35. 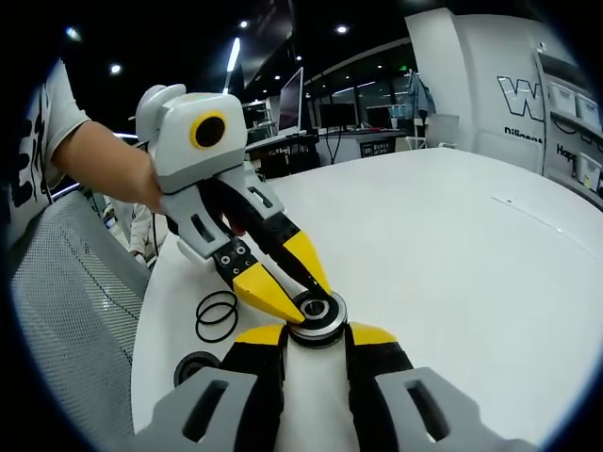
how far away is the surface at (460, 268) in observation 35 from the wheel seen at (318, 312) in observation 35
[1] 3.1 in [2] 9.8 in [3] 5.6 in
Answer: [3] 5.6 in
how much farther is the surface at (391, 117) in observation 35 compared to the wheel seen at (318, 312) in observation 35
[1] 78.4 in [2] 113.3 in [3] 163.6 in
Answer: [1] 78.4 in
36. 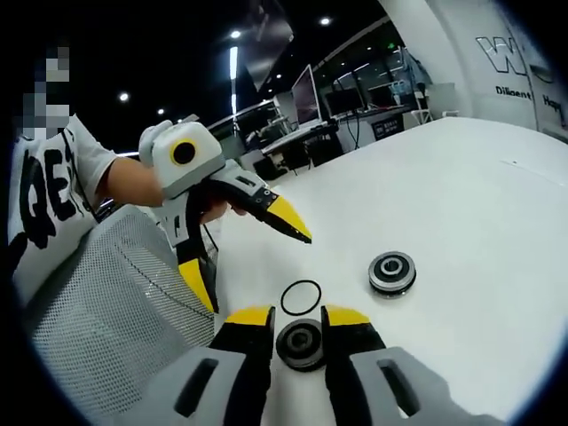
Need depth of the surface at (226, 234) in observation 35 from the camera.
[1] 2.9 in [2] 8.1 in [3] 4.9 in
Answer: [3] 4.9 in
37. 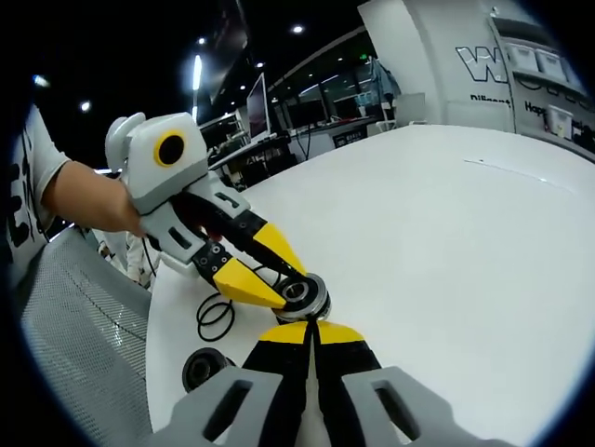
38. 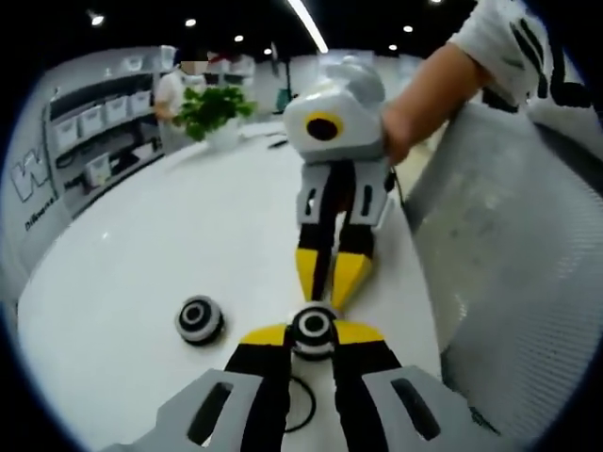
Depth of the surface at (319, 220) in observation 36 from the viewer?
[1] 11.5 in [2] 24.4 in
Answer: [1] 11.5 in
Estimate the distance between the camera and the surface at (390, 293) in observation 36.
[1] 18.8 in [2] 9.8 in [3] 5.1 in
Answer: [3] 5.1 in
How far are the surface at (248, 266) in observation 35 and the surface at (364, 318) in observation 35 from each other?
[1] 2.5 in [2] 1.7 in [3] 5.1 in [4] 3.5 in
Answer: [4] 3.5 in
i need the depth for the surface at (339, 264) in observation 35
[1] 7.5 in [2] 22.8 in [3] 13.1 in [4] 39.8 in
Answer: [1] 7.5 in
